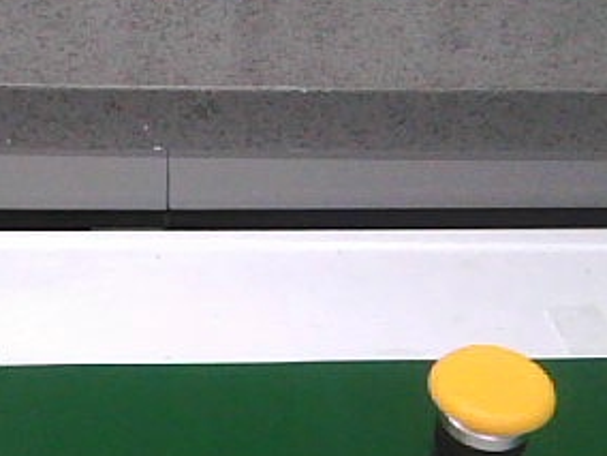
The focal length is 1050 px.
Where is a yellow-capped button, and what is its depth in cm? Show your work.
Position in the image: (496, 390)
Endpoints: (430, 390), (554, 390)
Size in the image = 554 − 430 = 124 px
Actual size ≈ 3.9 cm
Depth = focal length × actual size / size in the image = 1050 × 3.9 / 124 = 33.0 cm
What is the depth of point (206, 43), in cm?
61.3
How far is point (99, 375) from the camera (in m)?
0.435
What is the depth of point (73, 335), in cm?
55.9
